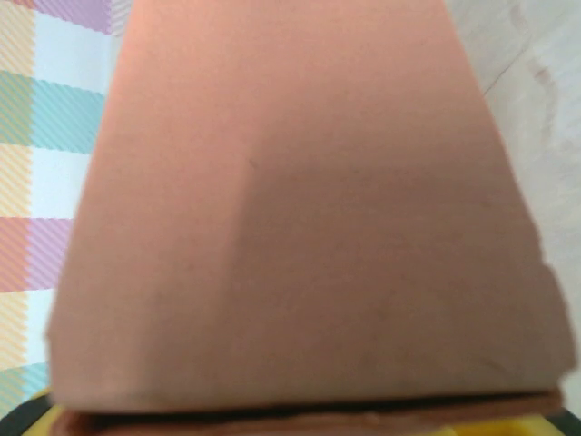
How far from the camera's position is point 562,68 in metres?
0.104

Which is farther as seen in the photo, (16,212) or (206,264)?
(16,212)

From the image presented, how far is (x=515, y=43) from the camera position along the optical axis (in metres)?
0.113

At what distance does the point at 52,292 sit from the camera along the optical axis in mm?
438

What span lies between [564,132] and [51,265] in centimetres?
50.8

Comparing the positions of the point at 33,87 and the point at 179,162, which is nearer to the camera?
the point at 179,162

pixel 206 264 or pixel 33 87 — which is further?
pixel 33 87

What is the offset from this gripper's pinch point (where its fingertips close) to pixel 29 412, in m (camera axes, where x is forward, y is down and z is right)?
(-0.034, -0.003, -0.043)

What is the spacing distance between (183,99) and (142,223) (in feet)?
0.065

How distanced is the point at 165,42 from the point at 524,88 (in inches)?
4.35

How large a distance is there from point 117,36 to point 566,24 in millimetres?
485

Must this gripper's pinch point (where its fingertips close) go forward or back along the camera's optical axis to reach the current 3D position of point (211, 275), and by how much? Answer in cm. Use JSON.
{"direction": "back", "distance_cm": 5.0}

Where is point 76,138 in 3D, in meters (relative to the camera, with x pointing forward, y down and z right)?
(0.466, -0.106, -0.275)

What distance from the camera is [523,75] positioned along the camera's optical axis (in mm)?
112

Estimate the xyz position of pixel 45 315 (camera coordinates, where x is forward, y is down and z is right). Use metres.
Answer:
(0.431, 0.118, -0.293)

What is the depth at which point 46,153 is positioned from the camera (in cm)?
44.3

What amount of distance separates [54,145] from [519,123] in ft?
1.649

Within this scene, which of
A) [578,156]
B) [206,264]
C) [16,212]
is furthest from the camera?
[16,212]

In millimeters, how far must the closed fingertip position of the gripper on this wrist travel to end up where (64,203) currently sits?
461

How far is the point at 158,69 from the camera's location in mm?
54

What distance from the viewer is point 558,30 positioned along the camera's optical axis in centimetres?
10.5

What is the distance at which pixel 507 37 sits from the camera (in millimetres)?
115

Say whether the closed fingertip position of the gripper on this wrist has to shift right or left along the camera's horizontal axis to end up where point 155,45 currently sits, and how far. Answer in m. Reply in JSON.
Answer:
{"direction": "left", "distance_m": 0.021}

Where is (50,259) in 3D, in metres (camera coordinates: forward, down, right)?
(0.438, 0.050, -0.292)

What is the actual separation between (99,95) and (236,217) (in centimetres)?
53.5

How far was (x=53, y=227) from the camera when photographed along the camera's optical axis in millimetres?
443

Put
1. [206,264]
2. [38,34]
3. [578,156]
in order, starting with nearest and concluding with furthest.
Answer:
[206,264] < [578,156] < [38,34]
